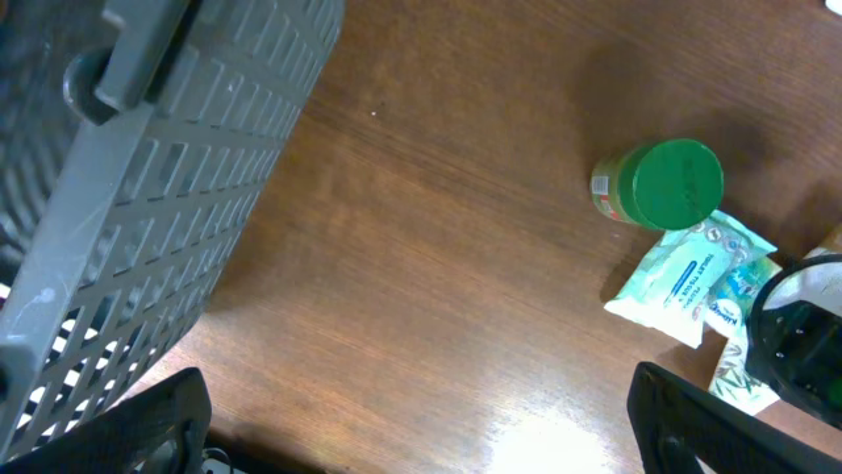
### How should I move — left/right, up/down — so the gripper aims at the grey slatted basket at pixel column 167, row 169?
A. left by 11 centimetres and up by 2 centimetres
B. right by 11 centimetres and up by 2 centimetres
A.

### What distance separates the grey slatted basket from the camera?
A. 37 centimetres
B. 9 centimetres
C. 18 centimetres
C.

### Align with the jar: left or right?
A. right
B. left
A.

